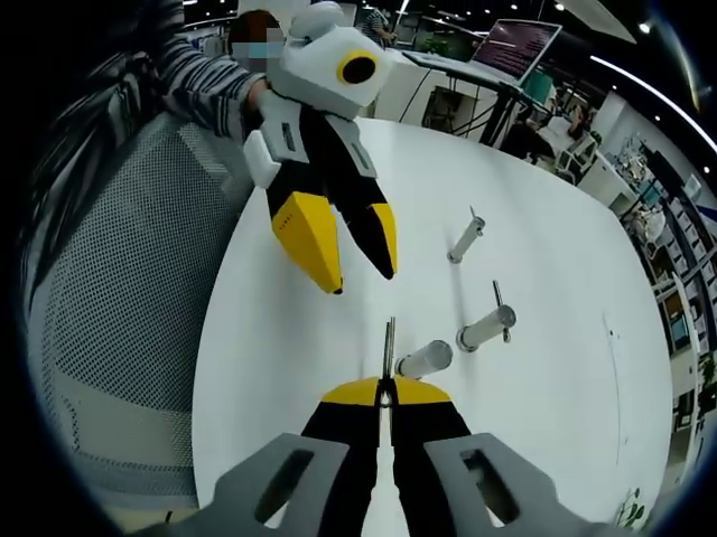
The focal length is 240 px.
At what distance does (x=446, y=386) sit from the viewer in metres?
0.185

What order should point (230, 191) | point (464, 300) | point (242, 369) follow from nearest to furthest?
point (242, 369)
point (464, 300)
point (230, 191)

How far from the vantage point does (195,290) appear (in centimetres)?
20.4

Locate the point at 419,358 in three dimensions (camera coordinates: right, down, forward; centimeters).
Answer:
(3.0, 5.6, 14.7)

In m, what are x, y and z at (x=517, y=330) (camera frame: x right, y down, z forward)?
(0.159, 0.063, 0.224)

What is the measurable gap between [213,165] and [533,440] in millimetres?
491

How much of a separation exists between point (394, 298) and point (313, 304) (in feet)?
0.249

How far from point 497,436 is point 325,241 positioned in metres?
0.225

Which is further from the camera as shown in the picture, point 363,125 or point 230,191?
point 363,125

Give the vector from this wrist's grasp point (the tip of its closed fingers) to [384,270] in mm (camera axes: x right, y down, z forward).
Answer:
(3, -64, 18)

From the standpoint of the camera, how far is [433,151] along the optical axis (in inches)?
15.46

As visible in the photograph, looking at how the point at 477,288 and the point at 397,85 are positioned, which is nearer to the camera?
the point at 477,288

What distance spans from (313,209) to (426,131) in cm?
46.4

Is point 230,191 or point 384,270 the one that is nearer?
point 384,270

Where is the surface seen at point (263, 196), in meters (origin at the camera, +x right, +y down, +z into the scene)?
(-0.139, -0.099, 0.269)

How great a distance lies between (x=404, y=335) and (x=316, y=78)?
0.689ft

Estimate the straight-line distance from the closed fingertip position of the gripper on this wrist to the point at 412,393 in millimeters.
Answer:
36

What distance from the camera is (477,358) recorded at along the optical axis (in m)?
0.202

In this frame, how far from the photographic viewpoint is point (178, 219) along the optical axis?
0.187 metres

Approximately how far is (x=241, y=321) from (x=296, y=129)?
0.163 metres

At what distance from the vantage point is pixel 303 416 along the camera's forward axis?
0.155 m

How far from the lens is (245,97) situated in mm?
118

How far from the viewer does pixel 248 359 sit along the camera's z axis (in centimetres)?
17.0

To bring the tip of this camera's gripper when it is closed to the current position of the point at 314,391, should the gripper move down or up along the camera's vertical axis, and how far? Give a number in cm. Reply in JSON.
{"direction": "down", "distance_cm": 3.1}

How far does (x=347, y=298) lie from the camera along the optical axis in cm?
21.5

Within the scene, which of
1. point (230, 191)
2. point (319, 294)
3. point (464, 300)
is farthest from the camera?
point (230, 191)

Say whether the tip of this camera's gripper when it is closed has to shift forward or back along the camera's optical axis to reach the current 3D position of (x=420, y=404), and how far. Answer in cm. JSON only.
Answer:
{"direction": "back", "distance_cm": 4.4}
